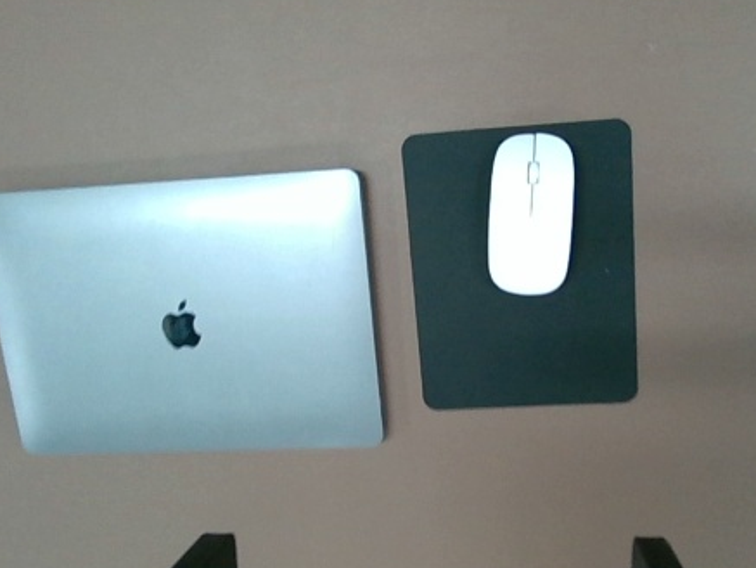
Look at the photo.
Query: A card covers exactly one half of the image, left or right. Which half must it be if the white mouse at [533, 163] is hidden?
Result: right
Query: If each were laid down on its own shelf, which would need the shorter shelf, the laptop at [177, 314] or the white mouse at [533, 163]?
Result: the white mouse
Query: If the robot must leave behind whichever item appears nearer the bottom of the photo, which of the white mouse at [533, 163] or the laptop at [177, 314] does it take?
Result: the white mouse
Query: Picture this frame reflected across its horizontal center line. On which side of the white mouse at [533, 163], left or right, does the laptop at [177, 314] land?
Result: left
Query: Looking from the bottom of the picture upward, is the white mouse at [533, 163] seen later than the laptop at [177, 314]?
Result: yes
